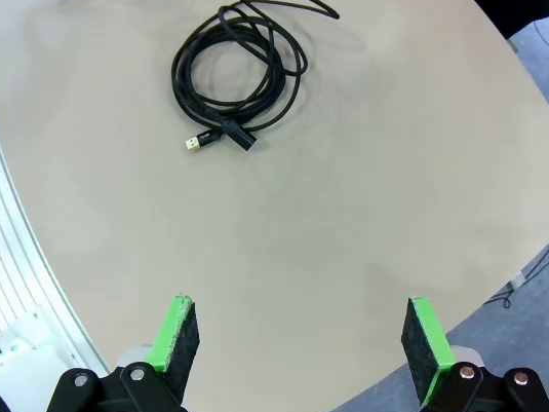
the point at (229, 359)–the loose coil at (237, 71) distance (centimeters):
30
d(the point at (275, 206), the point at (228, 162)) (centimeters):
6
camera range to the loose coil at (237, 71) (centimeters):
37
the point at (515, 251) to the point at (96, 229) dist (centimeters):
46
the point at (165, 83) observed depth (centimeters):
38
